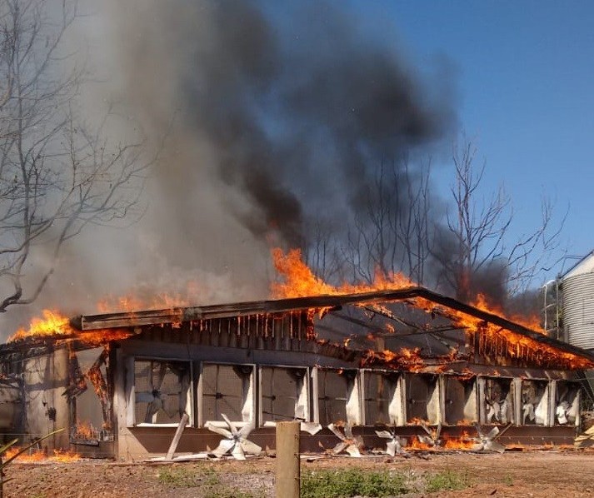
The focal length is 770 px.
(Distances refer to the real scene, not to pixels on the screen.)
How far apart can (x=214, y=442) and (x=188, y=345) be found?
2.42 meters

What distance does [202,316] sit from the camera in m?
18.0

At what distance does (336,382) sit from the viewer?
861 inches

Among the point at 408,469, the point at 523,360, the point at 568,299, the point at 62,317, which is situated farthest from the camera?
the point at 568,299

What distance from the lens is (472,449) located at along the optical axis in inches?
907

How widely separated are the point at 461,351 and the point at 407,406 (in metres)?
2.77

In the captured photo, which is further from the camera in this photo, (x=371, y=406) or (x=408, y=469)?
(x=371, y=406)

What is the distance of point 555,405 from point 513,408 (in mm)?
2184

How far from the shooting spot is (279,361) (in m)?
20.2

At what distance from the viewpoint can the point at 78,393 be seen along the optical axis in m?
18.7

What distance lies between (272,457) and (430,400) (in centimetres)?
702

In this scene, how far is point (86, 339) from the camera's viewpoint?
17.2 m

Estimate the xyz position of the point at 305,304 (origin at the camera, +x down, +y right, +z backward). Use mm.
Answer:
(1454, 219, -20312)

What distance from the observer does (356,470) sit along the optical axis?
1415 cm

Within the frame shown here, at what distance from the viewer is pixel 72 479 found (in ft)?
41.6

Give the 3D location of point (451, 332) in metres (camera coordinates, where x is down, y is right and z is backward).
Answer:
(2.67, 4.91, -24.69)

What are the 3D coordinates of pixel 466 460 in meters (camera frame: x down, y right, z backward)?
(5.23, 4.21, -19.17)

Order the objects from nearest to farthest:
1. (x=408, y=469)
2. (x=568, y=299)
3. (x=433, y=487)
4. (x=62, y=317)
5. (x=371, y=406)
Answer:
(x=433, y=487)
(x=408, y=469)
(x=62, y=317)
(x=371, y=406)
(x=568, y=299)

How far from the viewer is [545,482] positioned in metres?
12.7

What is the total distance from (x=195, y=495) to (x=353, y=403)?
411 inches

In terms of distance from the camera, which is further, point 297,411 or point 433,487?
point 297,411

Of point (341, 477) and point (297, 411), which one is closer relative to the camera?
point (341, 477)

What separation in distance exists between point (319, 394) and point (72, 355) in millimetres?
6647
